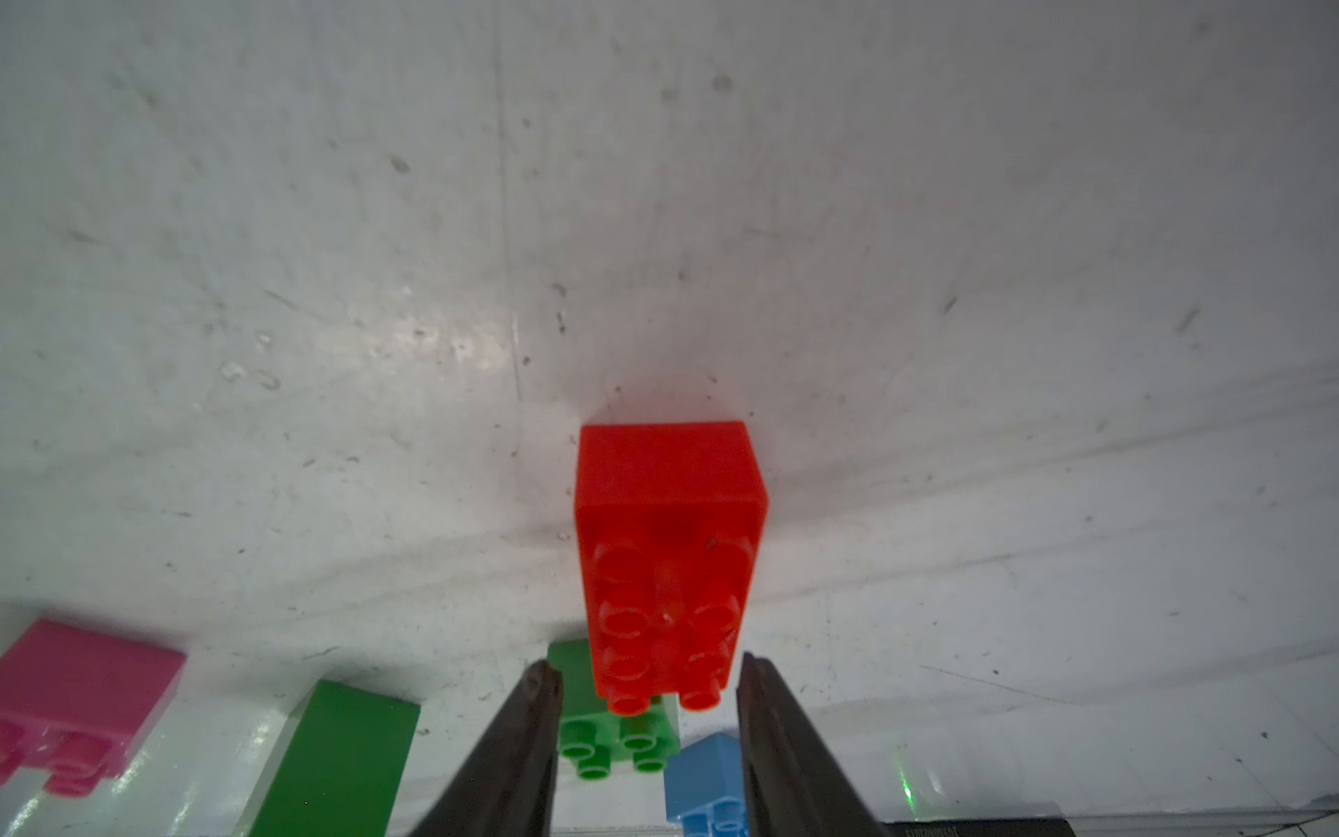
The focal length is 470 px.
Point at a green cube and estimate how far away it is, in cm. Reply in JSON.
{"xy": [328, 786], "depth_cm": 12.4}
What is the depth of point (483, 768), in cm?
6.7
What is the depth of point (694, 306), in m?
0.075
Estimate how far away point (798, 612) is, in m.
0.131
